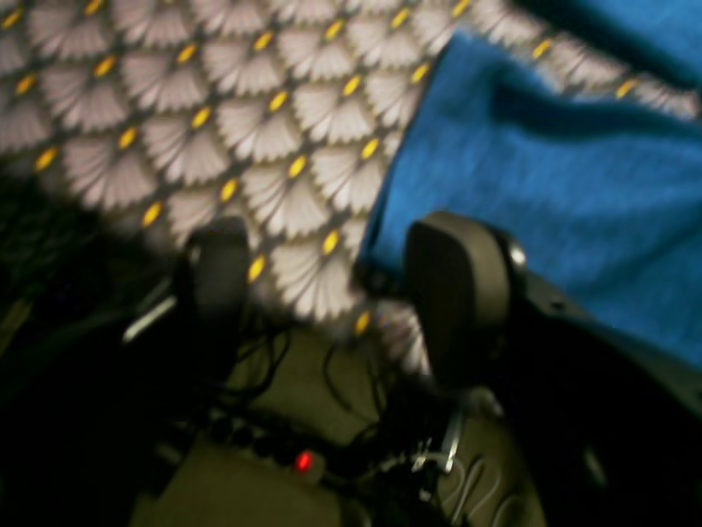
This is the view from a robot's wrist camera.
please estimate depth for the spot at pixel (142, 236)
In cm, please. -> ~12.9 cm
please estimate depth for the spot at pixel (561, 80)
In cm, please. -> ~17.3 cm
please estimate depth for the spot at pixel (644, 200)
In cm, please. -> ~15.0 cm
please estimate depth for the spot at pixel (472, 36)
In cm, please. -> ~16.1 cm
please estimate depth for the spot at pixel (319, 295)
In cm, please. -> ~13.4 cm
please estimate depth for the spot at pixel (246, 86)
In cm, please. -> ~15.0 cm
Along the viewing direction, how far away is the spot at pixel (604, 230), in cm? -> ~14.5 cm
